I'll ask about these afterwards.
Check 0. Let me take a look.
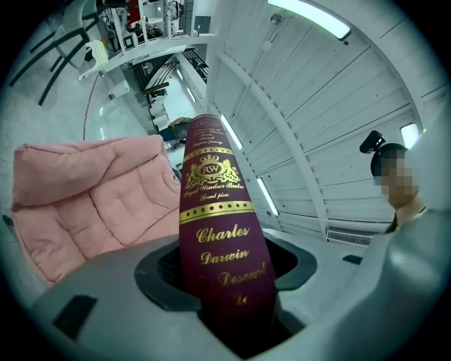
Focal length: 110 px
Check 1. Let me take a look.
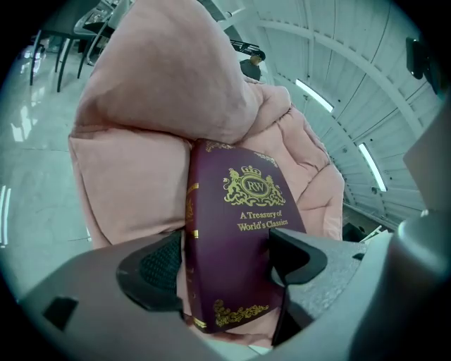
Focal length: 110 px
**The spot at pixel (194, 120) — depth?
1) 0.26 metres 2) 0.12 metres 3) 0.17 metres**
2

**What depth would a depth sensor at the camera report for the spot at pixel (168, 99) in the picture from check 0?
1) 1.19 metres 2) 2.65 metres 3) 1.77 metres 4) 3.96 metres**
4

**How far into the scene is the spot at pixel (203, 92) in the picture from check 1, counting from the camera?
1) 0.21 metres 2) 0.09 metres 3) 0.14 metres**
2

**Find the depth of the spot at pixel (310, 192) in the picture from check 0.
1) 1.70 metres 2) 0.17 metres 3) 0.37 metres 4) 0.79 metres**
1

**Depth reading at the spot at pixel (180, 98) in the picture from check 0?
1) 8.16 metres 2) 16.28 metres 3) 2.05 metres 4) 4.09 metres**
4

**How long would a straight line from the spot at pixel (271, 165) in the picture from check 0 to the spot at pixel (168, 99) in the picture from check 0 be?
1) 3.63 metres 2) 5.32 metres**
2

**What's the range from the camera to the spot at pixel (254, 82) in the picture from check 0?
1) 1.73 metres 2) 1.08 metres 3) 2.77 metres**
1

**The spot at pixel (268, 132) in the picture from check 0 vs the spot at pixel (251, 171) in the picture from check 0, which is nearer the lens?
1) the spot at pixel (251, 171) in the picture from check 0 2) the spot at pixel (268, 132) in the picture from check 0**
2

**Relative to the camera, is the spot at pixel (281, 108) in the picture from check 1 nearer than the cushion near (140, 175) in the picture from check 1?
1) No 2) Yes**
1

